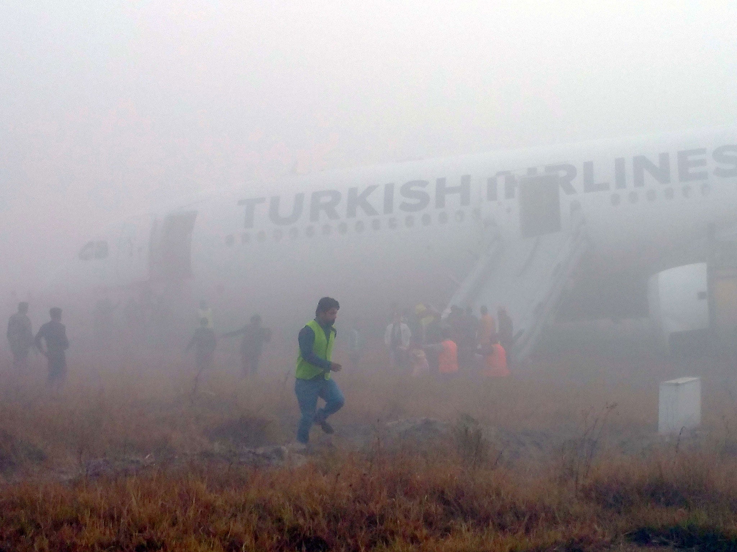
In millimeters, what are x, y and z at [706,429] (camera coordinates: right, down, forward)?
(3538, 1610, 7984)

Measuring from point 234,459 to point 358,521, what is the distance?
216 centimetres

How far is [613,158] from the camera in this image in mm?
14406

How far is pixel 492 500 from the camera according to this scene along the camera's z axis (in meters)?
4.86

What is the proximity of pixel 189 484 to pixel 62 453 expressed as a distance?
235cm

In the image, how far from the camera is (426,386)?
36.9 ft

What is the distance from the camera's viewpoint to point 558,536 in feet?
14.4

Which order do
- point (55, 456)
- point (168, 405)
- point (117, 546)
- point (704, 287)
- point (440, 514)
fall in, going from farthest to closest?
point (704, 287) > point (168, 405) > point (55, 456) > point (440, 514) > point (117, 546)

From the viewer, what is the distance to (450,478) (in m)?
5.14

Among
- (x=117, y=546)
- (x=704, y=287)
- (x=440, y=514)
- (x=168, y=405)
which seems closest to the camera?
(x=117, y=546)

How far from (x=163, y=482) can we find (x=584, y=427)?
517cm

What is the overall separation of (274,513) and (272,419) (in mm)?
4229

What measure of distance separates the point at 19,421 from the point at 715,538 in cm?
643

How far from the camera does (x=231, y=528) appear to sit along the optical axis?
4.14 m

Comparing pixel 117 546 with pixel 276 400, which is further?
pixel 276 400

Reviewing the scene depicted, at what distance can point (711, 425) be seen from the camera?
8148 millimetres

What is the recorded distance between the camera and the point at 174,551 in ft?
12.5

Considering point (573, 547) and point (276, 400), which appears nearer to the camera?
point (573, 547)

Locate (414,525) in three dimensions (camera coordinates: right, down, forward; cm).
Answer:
(27, 144, 439)

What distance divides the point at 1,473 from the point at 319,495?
3.03 metres

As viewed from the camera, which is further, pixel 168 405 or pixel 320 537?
pixel 168 405

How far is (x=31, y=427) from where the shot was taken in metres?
7.57

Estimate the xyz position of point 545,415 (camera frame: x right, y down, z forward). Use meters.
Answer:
(2.13, 1.69, 9.19)
